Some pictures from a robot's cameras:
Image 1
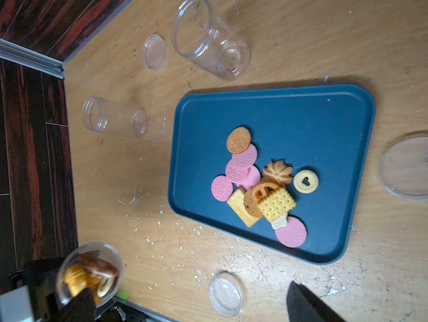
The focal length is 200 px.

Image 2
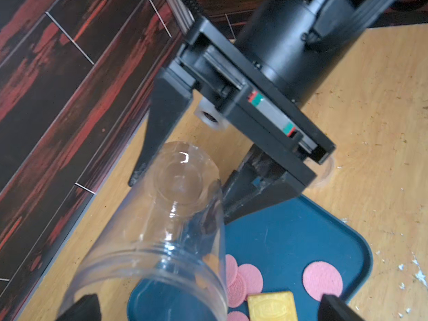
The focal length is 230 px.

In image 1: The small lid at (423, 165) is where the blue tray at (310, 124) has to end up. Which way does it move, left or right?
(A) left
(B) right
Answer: B
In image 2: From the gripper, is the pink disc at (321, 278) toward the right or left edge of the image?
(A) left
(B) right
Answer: B
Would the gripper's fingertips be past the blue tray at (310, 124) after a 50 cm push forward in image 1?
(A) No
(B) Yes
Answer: B
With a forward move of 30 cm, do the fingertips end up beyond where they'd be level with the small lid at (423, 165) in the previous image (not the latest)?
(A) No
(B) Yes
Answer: B
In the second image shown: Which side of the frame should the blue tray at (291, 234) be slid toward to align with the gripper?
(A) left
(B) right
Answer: A
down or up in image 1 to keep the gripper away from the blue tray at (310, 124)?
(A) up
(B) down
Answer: B
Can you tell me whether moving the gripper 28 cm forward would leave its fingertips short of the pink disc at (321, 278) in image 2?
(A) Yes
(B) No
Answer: B
